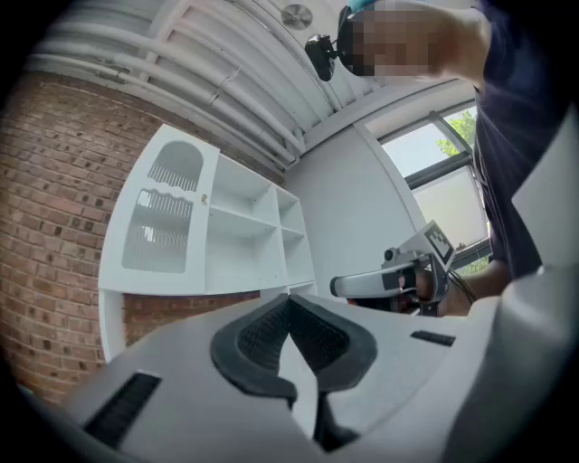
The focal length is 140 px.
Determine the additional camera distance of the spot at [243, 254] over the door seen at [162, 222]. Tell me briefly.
12.3 inches farther.
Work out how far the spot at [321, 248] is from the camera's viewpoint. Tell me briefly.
Roughly 48.9 inches.
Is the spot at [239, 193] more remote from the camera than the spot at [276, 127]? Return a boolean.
false
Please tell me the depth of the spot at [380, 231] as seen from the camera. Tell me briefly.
About 38.0 inches from the camera.
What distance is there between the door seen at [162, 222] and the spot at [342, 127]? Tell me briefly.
Close to 70.5 inches.
